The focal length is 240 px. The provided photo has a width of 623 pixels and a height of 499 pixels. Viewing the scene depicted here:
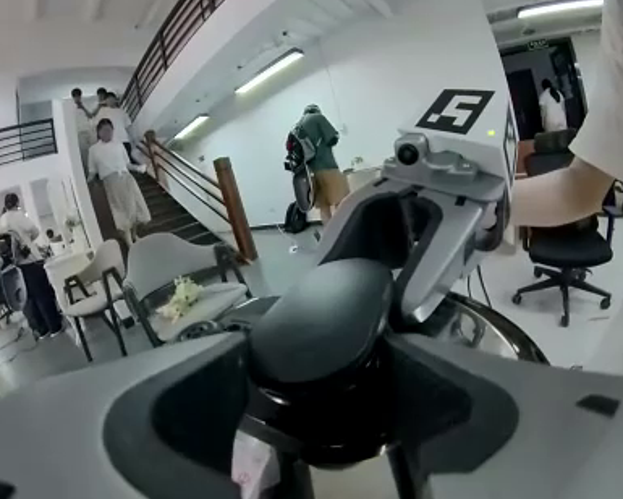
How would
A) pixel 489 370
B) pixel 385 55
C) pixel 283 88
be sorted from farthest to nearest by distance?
pixel 283 88
pixel 385 55
pixel 489 370

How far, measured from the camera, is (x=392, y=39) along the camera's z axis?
6.803 ft

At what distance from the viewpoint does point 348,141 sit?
294.0 cm

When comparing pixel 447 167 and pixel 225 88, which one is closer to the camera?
pixel 447 167

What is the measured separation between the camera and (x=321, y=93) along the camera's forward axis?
112.08 inches

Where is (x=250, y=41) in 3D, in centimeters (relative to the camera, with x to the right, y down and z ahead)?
(-65.0, -214.3, 196.8)

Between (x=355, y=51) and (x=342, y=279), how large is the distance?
3.299m

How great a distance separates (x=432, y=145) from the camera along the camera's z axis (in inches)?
6.53

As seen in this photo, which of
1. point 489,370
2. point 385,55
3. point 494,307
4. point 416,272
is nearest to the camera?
point 489,370

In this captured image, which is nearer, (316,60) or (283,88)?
(316,60)

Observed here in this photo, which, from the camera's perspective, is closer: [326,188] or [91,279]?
[91,279]

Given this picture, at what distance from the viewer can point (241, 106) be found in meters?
3.655

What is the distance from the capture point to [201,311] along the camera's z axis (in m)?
0.949

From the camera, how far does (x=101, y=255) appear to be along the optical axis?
155.6 centimetres

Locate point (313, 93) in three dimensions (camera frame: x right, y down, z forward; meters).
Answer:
(0.024, -2.106, 2.906)

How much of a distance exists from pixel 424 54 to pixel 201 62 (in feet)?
8.198

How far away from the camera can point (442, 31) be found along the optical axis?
176.4 centimetres

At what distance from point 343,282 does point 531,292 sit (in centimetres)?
206.2

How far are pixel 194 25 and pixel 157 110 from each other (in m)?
1.508

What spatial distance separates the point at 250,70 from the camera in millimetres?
2932

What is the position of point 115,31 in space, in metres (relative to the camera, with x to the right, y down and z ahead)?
(-4.771, -5.039, 3.518)

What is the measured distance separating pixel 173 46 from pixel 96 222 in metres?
2.767

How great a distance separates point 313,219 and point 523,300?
2.959m
